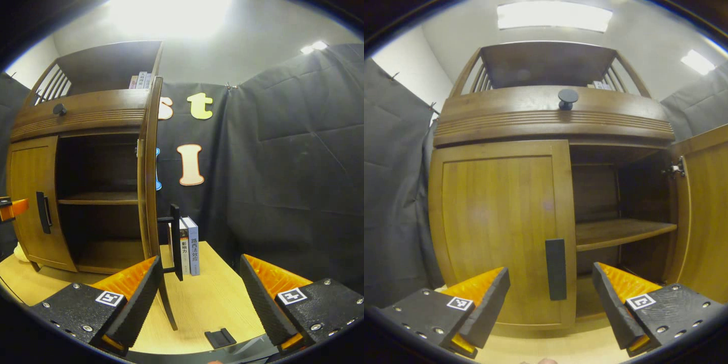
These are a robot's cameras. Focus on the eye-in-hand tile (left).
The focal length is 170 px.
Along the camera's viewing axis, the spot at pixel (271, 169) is 71.0 cm out.
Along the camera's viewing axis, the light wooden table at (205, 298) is 40.7 cm out.
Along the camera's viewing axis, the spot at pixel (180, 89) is 118.9 cm out.
